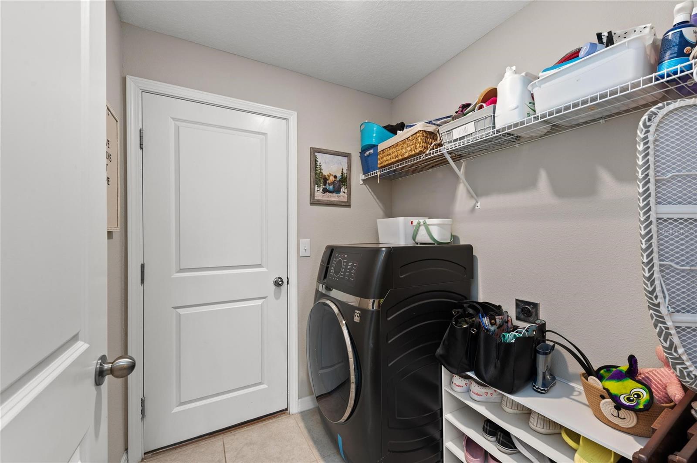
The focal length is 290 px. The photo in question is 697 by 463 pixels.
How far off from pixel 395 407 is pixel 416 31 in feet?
6.62

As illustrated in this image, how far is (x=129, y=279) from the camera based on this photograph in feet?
5.37

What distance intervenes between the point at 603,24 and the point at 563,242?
937mm

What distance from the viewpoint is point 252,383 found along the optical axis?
6.51 ft

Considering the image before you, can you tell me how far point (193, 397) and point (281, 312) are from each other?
28.2 inches

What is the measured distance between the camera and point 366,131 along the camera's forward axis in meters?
2.22

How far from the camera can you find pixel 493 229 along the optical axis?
66.4 inches

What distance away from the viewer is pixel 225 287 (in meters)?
1.90

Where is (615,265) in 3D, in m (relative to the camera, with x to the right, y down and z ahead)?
(1.09, 0.14, 1.20)

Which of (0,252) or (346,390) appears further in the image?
(346,390)

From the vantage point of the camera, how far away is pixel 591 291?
1.28 meters

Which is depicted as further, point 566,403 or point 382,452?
point 382,452

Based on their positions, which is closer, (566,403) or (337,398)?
(566,403)

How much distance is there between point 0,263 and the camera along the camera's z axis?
1.01 ft

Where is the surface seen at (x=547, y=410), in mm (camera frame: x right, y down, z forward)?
(732, 659, 1081)

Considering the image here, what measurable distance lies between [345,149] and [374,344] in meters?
1.56

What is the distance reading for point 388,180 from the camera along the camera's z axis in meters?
2.54

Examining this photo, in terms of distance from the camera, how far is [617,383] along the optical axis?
98 cm

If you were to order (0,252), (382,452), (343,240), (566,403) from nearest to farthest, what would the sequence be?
(0,252), (566,403), (382,452), (343,240)

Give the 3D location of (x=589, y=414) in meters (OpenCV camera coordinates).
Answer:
(0.87, 0.66, 1.06)

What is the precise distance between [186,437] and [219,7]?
2.47 meters

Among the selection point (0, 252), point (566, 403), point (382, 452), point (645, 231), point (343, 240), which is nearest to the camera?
point (0, 252)

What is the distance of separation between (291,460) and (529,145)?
213cm
